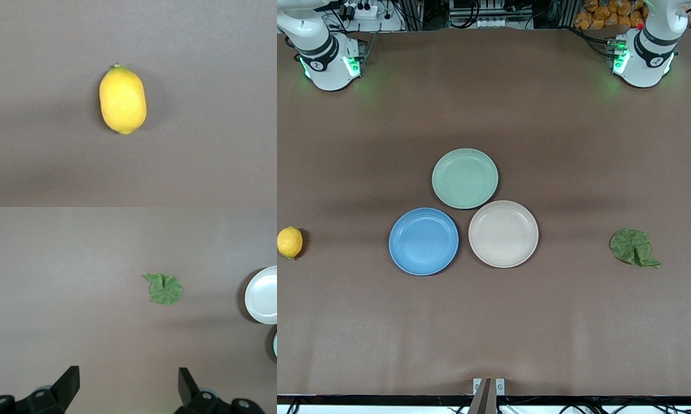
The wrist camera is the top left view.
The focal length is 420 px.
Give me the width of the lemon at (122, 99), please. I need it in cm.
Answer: ~6.2 cm.
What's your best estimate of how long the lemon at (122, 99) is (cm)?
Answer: ~8.8 cm.
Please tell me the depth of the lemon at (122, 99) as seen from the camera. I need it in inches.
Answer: ~20.7 in.
